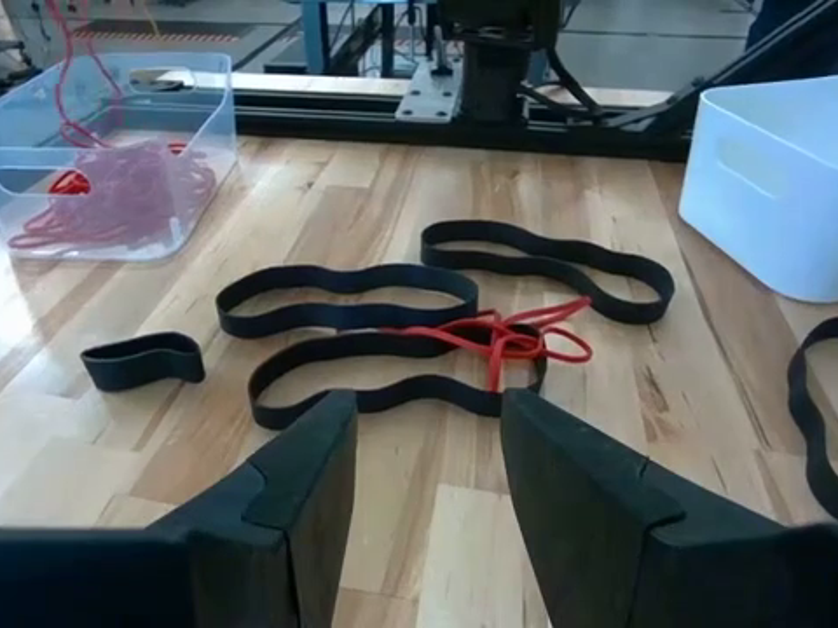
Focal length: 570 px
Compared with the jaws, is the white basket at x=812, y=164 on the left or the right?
I'm going with right.

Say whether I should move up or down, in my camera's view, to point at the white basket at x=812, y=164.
In the picture, up.

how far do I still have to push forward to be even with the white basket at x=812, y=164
Roughly 7.7 inches ahead of the tips.

